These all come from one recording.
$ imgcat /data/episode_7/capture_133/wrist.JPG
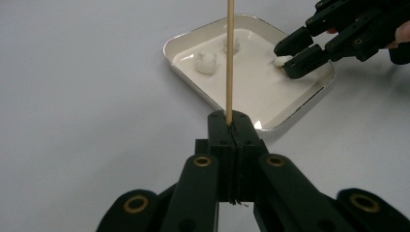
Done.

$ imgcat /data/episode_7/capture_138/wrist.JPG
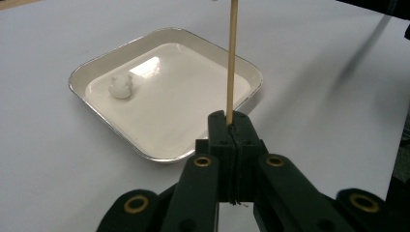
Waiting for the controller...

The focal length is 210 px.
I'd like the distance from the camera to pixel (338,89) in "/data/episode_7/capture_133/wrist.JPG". 237 millimetres.
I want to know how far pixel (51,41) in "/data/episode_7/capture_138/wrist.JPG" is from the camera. 266 millimetres.
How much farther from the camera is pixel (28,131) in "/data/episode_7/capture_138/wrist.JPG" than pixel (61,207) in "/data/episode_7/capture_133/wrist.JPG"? 38 millimetres.
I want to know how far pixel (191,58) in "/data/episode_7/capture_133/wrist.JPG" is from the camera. 243 millimetres.
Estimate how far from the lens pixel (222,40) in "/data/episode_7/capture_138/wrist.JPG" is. 292 millimetres.
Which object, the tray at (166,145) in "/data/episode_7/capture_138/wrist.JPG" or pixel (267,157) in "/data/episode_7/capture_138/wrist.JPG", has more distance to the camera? The tray at (166,145) in "/data/episode_7/capture_138/wrist.JPG".
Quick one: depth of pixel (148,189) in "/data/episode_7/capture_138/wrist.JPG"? 153 millimetres.
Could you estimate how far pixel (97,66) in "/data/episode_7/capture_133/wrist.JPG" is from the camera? 224 millimetres.
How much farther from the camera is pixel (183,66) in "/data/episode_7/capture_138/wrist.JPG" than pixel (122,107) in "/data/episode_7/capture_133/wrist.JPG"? 49 millimetres.
